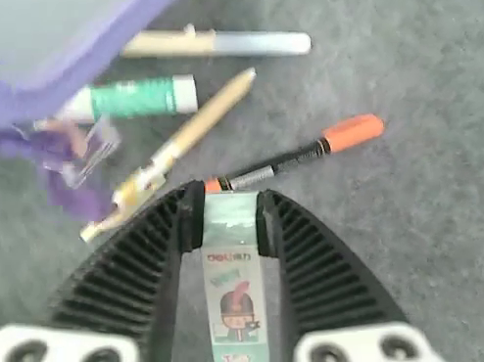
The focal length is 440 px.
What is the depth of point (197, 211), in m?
0.122
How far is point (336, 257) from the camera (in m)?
0.099
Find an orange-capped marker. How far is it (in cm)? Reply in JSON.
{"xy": [303, 151], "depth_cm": 28.9}
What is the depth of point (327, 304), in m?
0.087
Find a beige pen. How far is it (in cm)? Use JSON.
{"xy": [186, 133], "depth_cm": 27.1}
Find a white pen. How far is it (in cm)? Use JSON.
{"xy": [222, 43], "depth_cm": 27.8}
